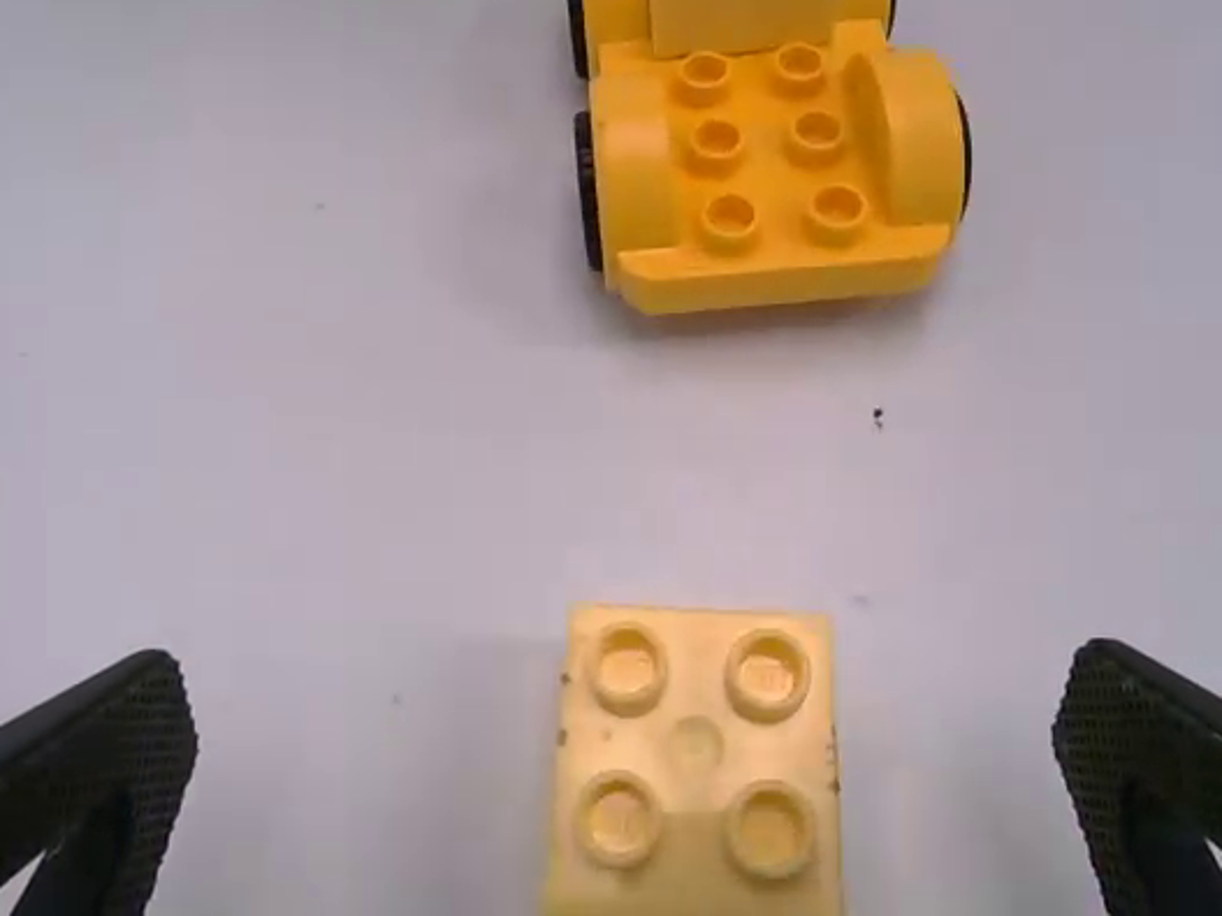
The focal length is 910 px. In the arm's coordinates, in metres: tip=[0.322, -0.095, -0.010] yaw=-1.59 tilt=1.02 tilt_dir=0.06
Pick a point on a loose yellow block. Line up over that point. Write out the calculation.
Loose yellow block: pixel (694, 789)
Going straight down, the gripper lands at: (636, 714)
Offset right in the image ≈ 0.006 m
Offset up in the image ≈ -0.008 m
Image right, in the arm's axes = (cos(yaw), sin(yaw)) = (cos(-1.59), sin(-1.59)) = (-0.019, -1.000)
Image up, in the arm's axes = (-sin(yaw), cos(yaw)) = (1.000, -0.019)
Move = offset right · image right + offset up · image up = 0.006 · (-0.019, -1.000) + (-0.008) · (1.000, -0.019) = (-0.008, -0.006) m
Target = tip + move = (0.322, -0.095) + (-0.008, -0.006) = (0.314, -0.101) m
Distance to move = √((-0.008)² + (-0.006)²) = 0.010 m
Lined up already (within 0.02 m)? 0.010 < 0.02, so yes
